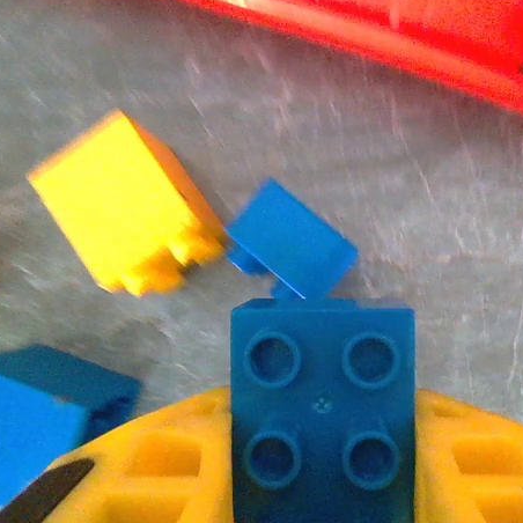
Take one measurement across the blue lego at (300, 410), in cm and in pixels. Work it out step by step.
Physical span: about 3.0 cm
Edges: (231, 411), (414, 410)
Apparent span = sqrt((414 - 231)^2 + (411 - 410)^2) = 183 px
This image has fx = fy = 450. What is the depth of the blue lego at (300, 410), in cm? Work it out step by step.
Distance from the camera = focal length * physical span / apparent span = 450 * 3.0 / 183 = 7.4 cm
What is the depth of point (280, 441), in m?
0.072
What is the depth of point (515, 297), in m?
0.145
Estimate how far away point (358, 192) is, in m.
0.151
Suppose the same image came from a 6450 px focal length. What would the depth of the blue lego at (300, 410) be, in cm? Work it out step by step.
Distance from the camera = focal length * physical span / apparent span = 6450 * 3.0 / 183 = 105.7 cm
